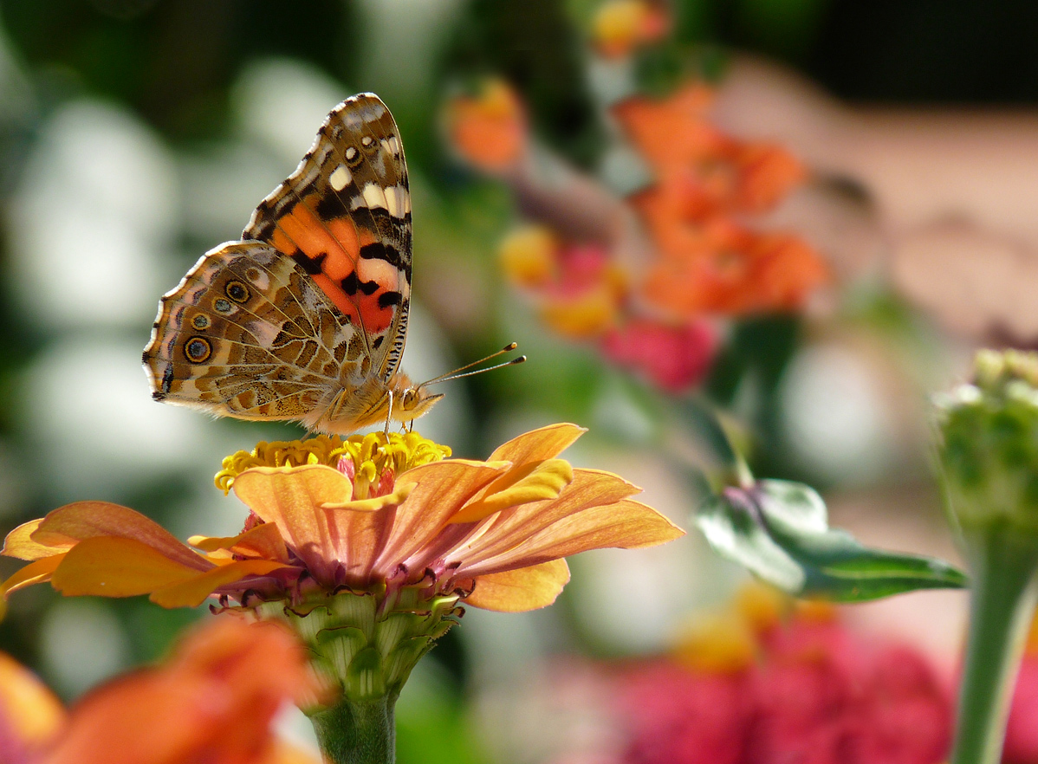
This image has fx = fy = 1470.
Actual length of the flower center seen at (344, 456), please.
A. 7 millimetres
B. 12 millimetres
C. 42 millimetres
D. 23 millimetres

D.

In this picture, how far from the camera is the flower center seen at (344, 456)?
A. 146 millimetres
B. 278 millimetres

A.

